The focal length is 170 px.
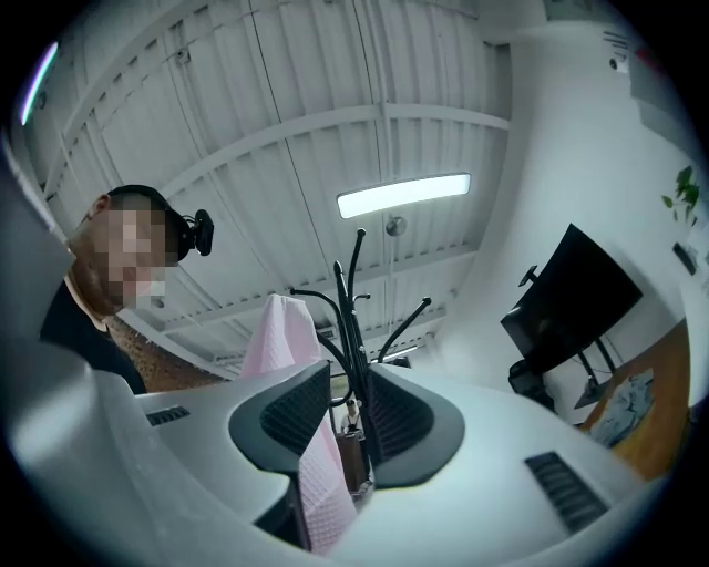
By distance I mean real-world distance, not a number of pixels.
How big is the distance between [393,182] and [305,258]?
123.7cm

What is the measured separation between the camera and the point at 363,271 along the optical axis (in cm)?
213.2

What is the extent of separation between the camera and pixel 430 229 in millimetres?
1868

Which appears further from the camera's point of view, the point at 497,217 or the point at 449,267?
the point at 449,267

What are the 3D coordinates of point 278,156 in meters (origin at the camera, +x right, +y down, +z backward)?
(-0.593, -1.019, -1.107)

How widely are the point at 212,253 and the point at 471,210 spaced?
313.1 cm

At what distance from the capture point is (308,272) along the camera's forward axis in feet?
6.656

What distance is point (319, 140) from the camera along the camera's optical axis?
3.539 feet

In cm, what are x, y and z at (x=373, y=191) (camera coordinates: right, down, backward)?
(15.6, -63.8, -108.1)

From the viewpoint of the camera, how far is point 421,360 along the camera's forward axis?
3.444 metres

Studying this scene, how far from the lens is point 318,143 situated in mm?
1096

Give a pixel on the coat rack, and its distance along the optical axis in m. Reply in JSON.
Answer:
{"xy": [346, 322], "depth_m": 0.372}

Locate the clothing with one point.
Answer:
[278,333]

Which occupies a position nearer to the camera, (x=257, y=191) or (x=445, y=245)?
(x=257, y=191)

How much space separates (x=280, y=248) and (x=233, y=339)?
2279 mm

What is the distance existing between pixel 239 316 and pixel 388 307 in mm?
2339

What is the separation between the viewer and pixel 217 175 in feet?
3.492

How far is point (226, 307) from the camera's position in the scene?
2.158 metres

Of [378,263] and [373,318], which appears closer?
[378,263]
